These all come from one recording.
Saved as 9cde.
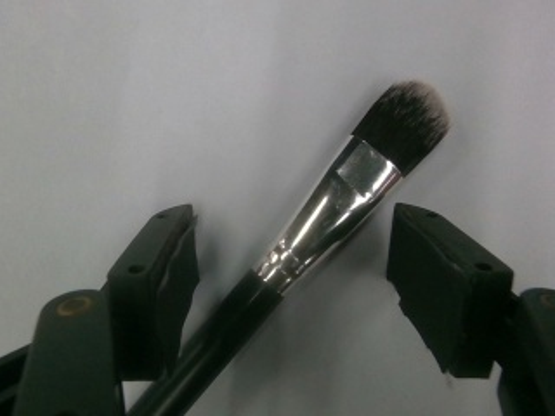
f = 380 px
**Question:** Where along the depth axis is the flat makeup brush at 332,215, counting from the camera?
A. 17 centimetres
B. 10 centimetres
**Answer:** B

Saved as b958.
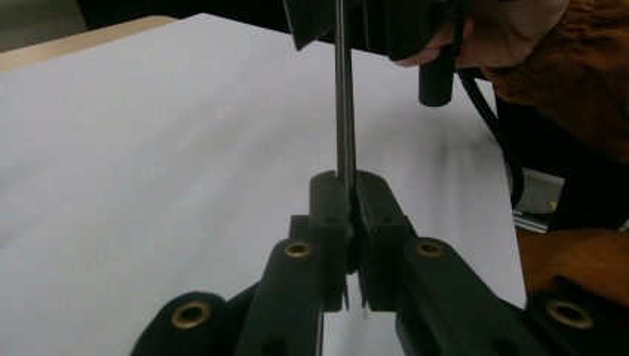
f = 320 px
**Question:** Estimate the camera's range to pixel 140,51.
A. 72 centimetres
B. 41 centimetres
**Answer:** B

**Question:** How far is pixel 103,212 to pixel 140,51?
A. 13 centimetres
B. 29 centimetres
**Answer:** B

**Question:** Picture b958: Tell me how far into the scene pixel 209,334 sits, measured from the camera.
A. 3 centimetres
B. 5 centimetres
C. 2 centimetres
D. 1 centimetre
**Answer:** B

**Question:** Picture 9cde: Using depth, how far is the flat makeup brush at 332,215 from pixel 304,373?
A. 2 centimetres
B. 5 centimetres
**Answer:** B

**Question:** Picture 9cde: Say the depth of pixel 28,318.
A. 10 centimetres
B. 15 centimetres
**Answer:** A

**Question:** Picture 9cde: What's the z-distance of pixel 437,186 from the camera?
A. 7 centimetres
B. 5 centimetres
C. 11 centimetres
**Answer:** C

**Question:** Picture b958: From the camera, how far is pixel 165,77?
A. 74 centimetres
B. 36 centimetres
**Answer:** B

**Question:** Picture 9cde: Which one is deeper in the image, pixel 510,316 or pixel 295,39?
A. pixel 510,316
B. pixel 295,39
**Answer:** B

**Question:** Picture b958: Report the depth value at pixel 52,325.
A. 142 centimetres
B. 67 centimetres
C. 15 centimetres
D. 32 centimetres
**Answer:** C

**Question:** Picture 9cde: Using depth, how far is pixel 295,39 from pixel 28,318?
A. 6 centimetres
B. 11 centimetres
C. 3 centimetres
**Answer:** B

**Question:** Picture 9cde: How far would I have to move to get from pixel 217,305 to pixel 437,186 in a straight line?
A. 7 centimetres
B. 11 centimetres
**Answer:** A

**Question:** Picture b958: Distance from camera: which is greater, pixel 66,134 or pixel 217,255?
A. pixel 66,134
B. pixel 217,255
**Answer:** A

